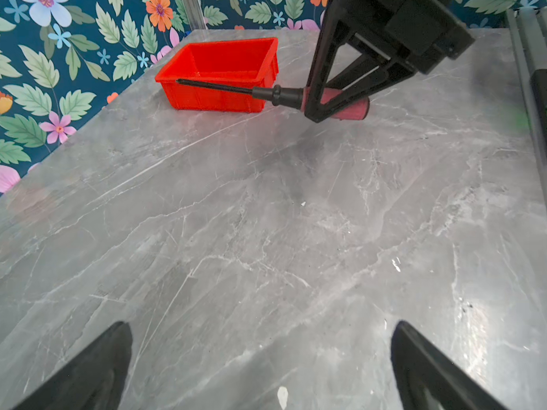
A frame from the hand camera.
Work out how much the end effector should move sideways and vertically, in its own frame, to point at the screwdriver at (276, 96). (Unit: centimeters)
It's 0.6 cm right and 4.7 cm up in the gripper's frame.
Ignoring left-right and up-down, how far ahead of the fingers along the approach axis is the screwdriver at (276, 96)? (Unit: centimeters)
Around 17.5 cm to go.
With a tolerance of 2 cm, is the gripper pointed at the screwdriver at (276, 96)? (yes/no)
no
